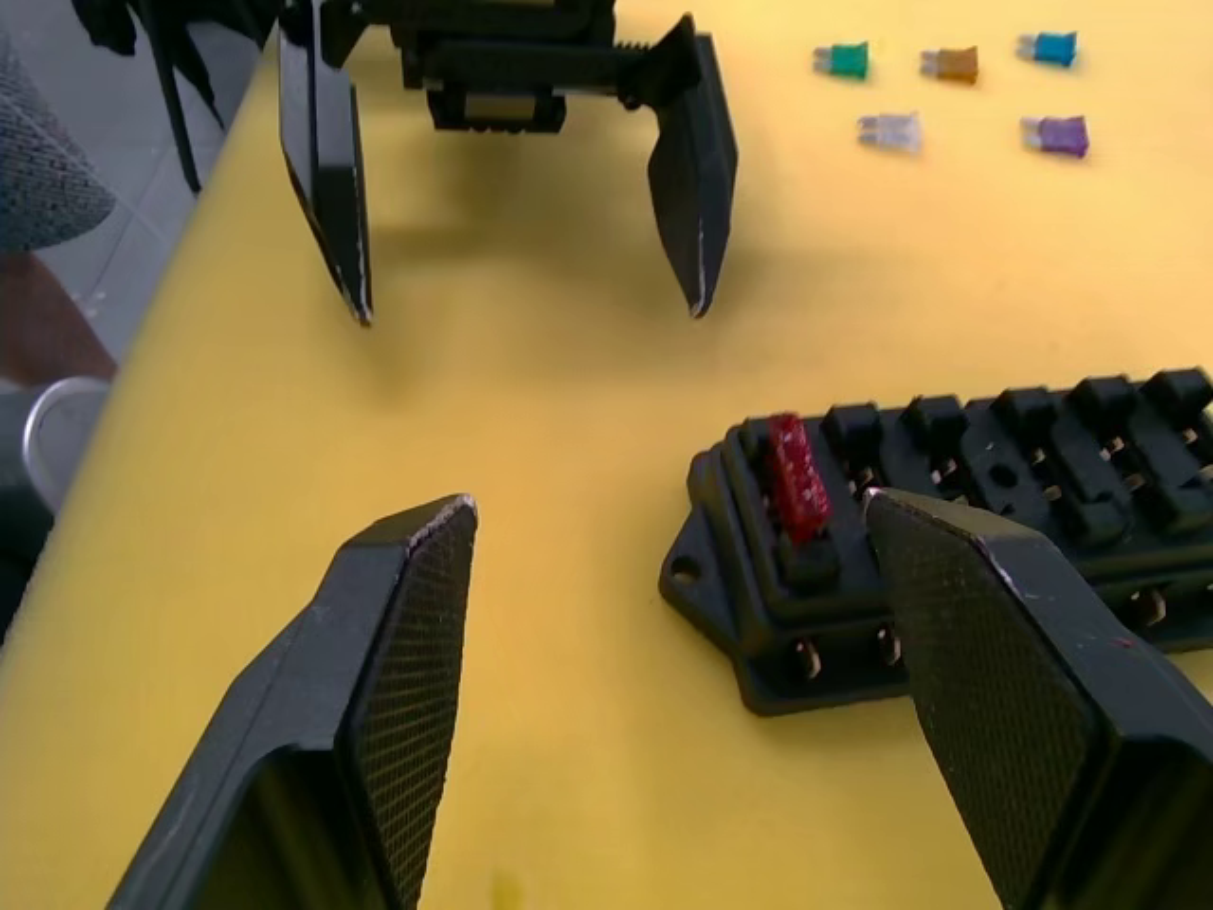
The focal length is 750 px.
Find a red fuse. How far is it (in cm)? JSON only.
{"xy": [802, 501], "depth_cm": 11.8}
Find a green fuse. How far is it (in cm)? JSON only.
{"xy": [840, 57], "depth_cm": 26.3}
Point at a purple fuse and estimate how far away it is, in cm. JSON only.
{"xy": [1050, 133], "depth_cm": 24.6}
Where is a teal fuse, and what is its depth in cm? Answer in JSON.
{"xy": [1054, 48], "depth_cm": 27.7}
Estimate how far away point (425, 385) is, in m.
0.169
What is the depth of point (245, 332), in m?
0.177
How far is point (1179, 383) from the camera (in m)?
0.137
